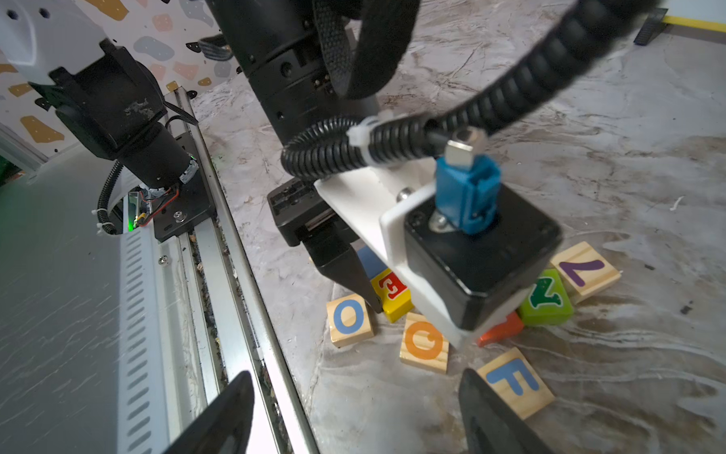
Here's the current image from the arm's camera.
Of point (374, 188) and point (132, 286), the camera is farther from point (132, 286).
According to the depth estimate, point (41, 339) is 26cm from the camera.
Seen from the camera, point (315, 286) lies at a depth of 24cm.
